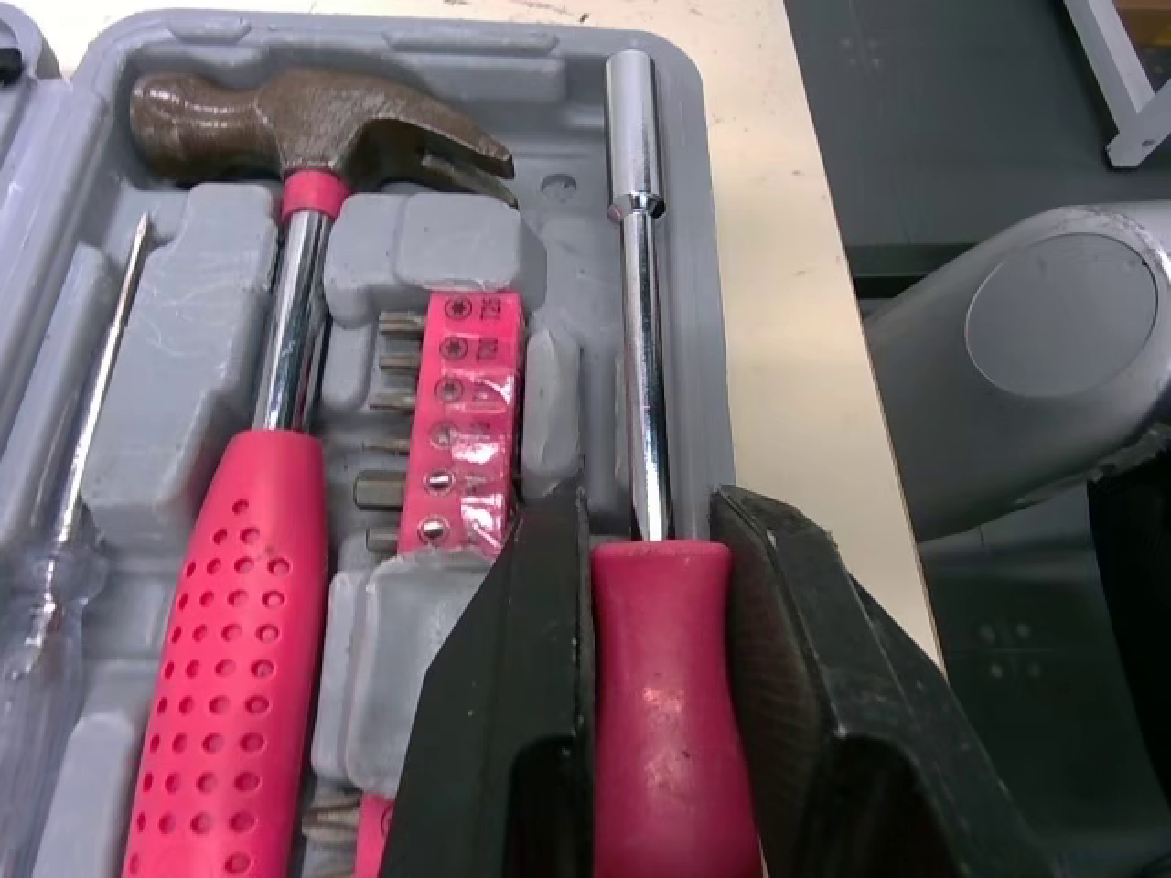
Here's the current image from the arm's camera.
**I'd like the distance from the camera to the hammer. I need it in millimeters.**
118

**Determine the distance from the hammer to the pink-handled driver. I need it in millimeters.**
60

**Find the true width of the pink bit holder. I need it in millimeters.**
16

